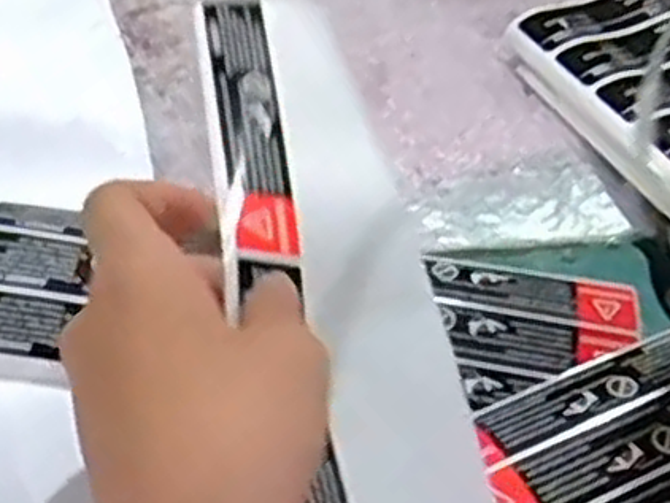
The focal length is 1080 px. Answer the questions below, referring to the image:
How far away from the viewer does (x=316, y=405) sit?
27.3 centimetres

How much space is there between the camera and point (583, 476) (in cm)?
33.2

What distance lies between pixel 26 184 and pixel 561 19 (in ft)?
0.83

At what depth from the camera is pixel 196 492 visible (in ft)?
0.83

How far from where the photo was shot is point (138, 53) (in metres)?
0.50

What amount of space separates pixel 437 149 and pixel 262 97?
0.322 feet

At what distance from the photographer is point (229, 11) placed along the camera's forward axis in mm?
410

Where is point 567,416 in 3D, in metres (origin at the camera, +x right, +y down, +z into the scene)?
(0.075, 0.054, 0.347)

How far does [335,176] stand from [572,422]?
117 mm

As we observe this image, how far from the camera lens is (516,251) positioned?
0.43 metres

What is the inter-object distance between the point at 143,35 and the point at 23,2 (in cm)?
6.4

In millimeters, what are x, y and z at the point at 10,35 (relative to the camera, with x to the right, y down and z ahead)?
(-149, -99, 509)

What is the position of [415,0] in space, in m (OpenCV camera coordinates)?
(0.039, -0.120, 0.532)

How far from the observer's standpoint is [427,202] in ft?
1.44

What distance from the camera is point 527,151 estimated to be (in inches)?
18.06

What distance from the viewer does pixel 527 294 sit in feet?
1.33

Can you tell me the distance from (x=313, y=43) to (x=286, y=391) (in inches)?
7.22

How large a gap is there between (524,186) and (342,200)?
0.345ft
